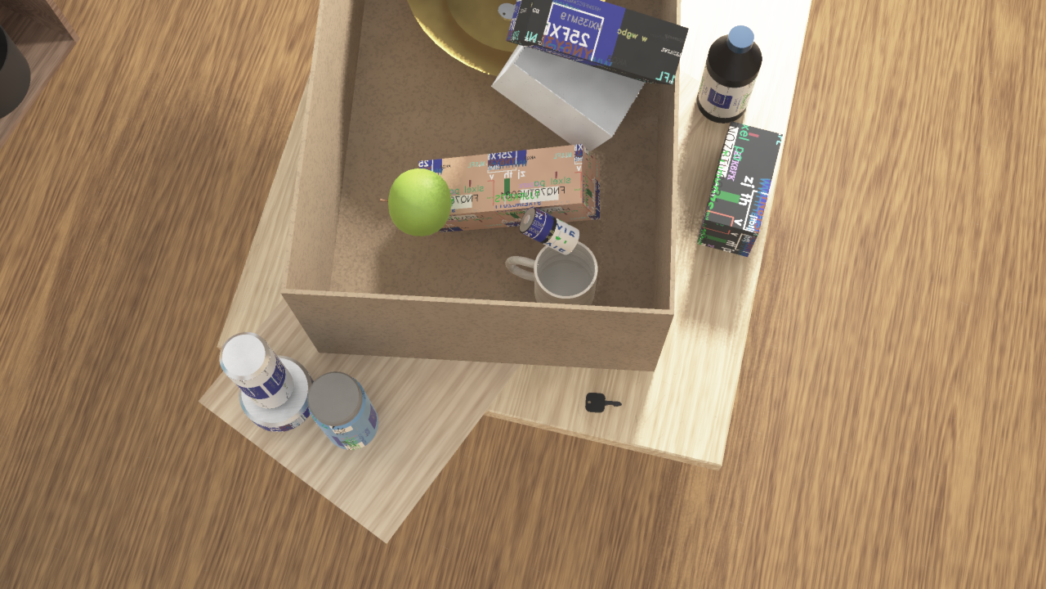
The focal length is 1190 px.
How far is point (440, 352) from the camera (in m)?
1.39
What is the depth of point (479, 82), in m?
1.53
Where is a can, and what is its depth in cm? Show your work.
Pixel: (256, 370)
Edges: (239, 387), (274, 353)
Size in pixels = sqrt((274 - 239)^2 + (387 - 353)^2) = 49 px
Physical size: about 5.2 cm
Distance from the camera = focal length * physical size / size in pixels = 1190 * 5.2 / 49 = 126.3 cm
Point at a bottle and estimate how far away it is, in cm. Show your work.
Pixel: (729, 75)
Edges: (705, 65), (755, 82)
Size in pixels = sqrt((755 - 705)^2 + (82 - 65)^2) = 53 px
Physical size: about 6.2 cm
Distance from the camera = focal length * physical size / size in pixels = 1190 * 6.2 / 53 = 139.2 cm
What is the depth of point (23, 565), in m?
2.18
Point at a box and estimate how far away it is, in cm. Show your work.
Pixel: (601, 37)
Edges: (515, 9), (680, 58)
Size in pixels = sqrt((680 - 515)^2 + (58 - 9)^2) = 172 px
Physical size: about 18.3 cm
Distance from the camera = focal length * physical size / size in pixels = 1190 * 18.3 / 172 = 126.6 cm
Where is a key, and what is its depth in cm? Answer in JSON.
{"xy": [598, 402], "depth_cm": 139.2}
